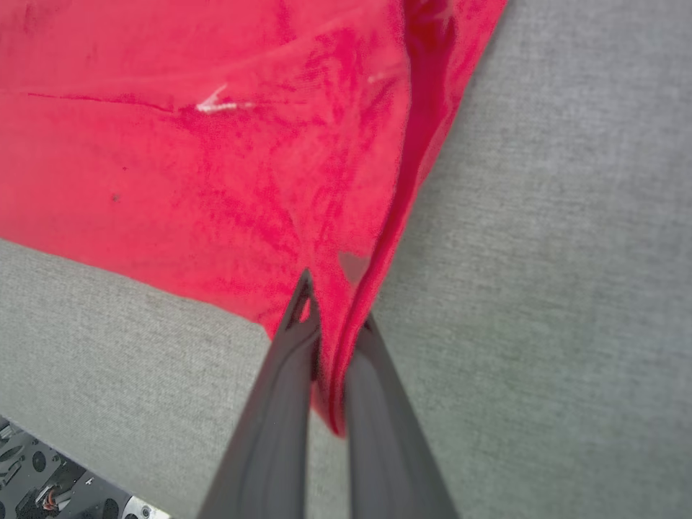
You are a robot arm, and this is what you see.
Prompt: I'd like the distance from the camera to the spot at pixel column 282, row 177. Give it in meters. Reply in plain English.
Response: Estimated at 0.125 meters.

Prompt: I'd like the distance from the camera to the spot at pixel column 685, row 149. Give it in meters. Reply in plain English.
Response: Estimated at 0.104 meters.

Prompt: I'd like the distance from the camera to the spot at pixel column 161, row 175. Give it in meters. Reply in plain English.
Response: Estimated at 0.138 meters.

